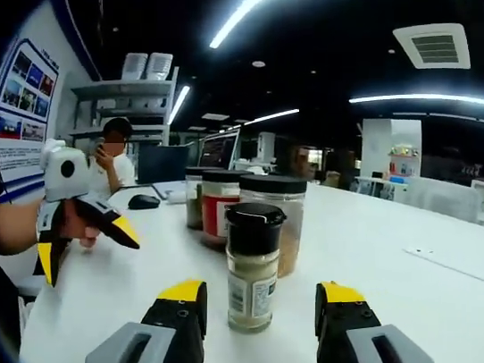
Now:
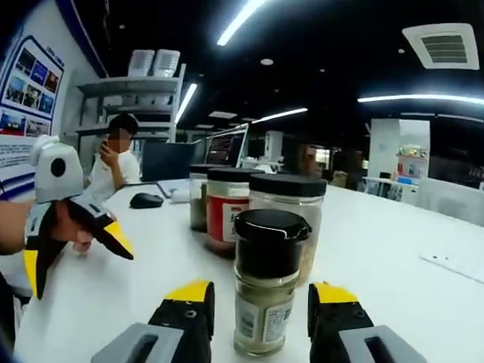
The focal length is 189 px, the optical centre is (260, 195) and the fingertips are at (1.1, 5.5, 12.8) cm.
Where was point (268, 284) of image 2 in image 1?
[253, 261]
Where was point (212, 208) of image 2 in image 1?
[207, 207]
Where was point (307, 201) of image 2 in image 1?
[290, 197]
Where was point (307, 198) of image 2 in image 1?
[290, 195]
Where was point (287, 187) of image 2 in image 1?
[273, 185]
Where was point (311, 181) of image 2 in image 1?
[297, 181]
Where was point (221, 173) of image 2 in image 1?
[214, 175]
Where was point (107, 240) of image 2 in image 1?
[114, 233]
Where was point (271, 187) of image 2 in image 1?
[259, 186]
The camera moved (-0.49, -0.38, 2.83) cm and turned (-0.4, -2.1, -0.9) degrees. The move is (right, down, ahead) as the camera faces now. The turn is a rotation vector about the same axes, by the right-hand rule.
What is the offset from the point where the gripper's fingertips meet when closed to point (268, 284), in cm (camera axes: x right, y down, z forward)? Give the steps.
In image 1: (253, 261)
Lens distortion: too large to triangulate
Depth by eye ≈ 8.9 cm
Right of the camera ≈ 0.4 cm
Down from the camera ≈ 4.5 cm
From the fingertips = (right, down, depth) − fingertips = (0.4, 4.5, 8.9) − (1.1, 5.5, 12.8) = (-0.7, -1.0, -3.9) cm
Between the fingers? maybe
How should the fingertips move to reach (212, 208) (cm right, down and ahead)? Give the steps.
In image 1: (207, 207)
Lens distortion: small
Without the rotation = (207, 207) rotated by (0.4, 2.1, 0.9) degrees = (214, 205)
Disparity in y = 205 − 208 = -3 px, too small to triangulate
Depth by eye ≈ 25.0 cm
Right of the camera = (x − centre x) × depth ÷ focal length = (212 − 260) × 25.0 ÷ 189 = -6.3 cm
Down from the camera = (y − centre y) × depth ÷ focal length = (208 − 195) × 25.0 ÷ 189 = 1.7 cm
From the fingertips = (right, down, depth) − fingertips = (-6.3, 1.7, 25.0) − (1.1, 5.5, 12.8) = (-7.4, -3.8, 12.2) cm
Between the fingers? no
